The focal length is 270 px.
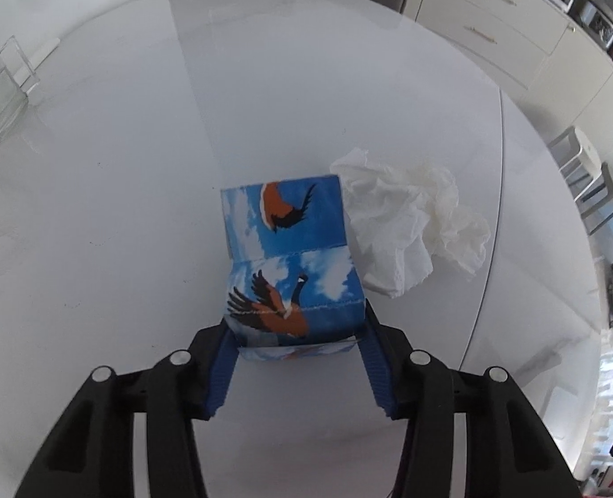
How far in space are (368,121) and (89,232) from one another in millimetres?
205

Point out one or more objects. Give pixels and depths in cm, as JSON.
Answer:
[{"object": "white marble table", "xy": [125, 263], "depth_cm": 13.1}, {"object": "small blue carton", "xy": [290, 272], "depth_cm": 10.2}, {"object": "crumpled white tissue", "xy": [410, 237], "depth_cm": 11.4}]

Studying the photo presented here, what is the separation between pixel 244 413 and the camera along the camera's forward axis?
0.11 m

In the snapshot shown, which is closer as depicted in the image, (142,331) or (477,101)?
(142,331)

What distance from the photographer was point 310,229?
10.7cm

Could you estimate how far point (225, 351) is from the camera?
8.9 cm

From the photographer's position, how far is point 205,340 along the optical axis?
3.49 inches

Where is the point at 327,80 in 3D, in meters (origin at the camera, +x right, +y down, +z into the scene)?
(0.018, -0.137, 0.191)

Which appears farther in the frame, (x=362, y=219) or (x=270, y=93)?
(x=270, y=93)

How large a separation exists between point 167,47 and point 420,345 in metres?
0.35

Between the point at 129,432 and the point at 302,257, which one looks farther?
the point at 302,257

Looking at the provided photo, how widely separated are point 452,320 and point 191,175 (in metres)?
0.17

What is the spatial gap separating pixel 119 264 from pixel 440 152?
8.84 inches

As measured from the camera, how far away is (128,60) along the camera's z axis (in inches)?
7.91

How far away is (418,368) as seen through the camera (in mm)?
72

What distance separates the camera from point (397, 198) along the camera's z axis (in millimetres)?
119

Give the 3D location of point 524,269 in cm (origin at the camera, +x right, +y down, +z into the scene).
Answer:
(15.4, 1.6, 14.7)

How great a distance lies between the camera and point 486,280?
0.468 ft
